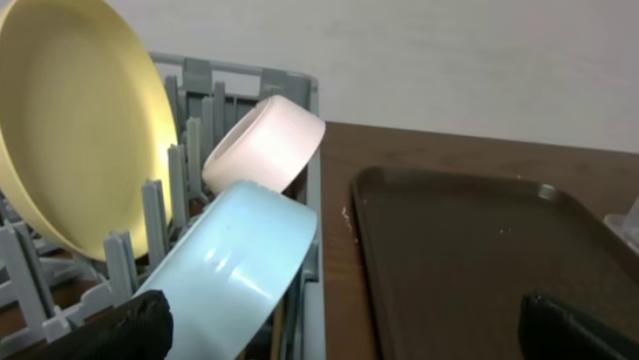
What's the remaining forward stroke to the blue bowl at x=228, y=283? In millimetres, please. 52
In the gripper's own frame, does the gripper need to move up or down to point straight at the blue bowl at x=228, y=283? down
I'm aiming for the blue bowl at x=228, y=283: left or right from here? left
